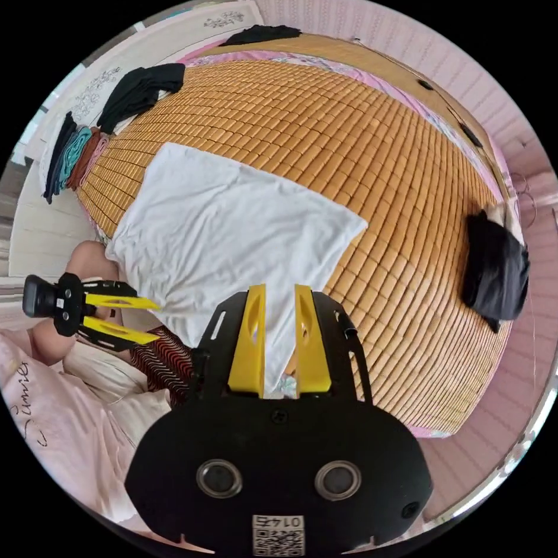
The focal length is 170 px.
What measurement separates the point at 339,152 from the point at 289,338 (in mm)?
340

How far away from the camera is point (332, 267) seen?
0.764 ft

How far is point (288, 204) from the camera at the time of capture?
247 millimetres

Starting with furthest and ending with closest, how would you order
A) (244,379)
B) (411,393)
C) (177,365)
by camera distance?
1. (177,365)
2. (411,393)
3. (244,379)

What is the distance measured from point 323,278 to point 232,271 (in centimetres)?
13.5

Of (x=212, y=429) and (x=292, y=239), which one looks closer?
(x=212, y=429)

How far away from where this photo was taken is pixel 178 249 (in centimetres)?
25.5

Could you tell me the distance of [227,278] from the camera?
247 mm

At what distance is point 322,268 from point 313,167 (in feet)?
0.59

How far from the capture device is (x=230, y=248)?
24.9 centimetres

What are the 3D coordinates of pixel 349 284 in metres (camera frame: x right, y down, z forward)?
(0.107, 0.007, 0.238)

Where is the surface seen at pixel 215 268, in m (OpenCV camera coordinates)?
(-0.099, -0.016, 0.249)

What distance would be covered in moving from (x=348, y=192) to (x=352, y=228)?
0.07 metres

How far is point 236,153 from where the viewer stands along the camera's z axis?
26.3 cm

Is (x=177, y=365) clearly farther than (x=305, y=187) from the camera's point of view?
Yes

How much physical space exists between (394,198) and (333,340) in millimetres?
308

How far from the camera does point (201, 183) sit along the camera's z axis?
0.847ft

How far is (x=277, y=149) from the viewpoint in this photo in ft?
0.85

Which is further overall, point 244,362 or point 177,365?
point 177,365

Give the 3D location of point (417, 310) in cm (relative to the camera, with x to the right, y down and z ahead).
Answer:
(24.4, 5.3, 23.1)

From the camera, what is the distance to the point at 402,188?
23.9 centimetres

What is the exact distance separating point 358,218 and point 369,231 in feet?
0.09

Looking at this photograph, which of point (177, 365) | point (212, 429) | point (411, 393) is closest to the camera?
point (212, 429)
